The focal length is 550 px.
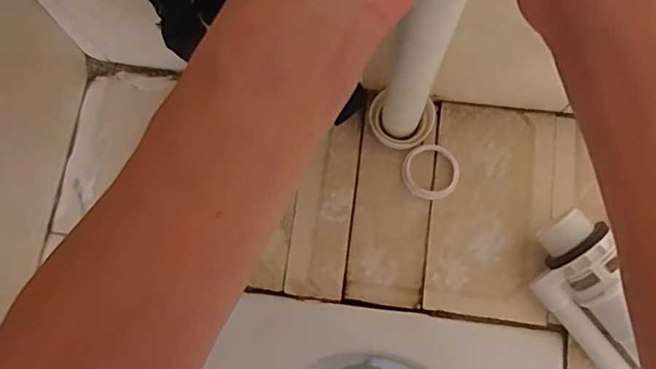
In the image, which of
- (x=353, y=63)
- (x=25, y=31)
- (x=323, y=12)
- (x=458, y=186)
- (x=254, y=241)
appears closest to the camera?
(x=323, y=12)

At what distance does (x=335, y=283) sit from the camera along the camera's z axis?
680 mm

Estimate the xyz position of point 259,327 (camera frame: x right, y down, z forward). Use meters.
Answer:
(-0.083, 0.173, 0.668)

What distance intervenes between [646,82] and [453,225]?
500 mm

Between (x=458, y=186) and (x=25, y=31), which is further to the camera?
(x=458, y=186)

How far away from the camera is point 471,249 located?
2.237ft

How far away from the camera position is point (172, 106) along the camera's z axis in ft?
0.670

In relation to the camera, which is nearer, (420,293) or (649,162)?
(649,162)

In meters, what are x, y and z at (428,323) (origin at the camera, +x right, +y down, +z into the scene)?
(0.120, 0.166, 0.662)

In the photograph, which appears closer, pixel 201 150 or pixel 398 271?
pixel 201 150

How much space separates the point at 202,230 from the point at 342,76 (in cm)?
7.9

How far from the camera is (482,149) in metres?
0.716

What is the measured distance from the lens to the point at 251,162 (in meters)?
0.205

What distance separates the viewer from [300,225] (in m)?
0.691

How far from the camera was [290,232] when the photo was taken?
2.264ft

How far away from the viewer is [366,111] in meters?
0.714

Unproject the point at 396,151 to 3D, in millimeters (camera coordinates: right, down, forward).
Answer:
(89, -43, 710)

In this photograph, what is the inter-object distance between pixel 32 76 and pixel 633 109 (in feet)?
2.130

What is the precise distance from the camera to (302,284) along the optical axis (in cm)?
68.0

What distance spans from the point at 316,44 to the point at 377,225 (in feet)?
1.701

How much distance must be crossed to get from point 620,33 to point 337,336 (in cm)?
53.0

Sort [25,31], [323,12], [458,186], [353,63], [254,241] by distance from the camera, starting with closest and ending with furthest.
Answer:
[323,12] → [353,63] → [254,241] → [25,31] → [458,186]

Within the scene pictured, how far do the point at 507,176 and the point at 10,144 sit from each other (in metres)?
0.578
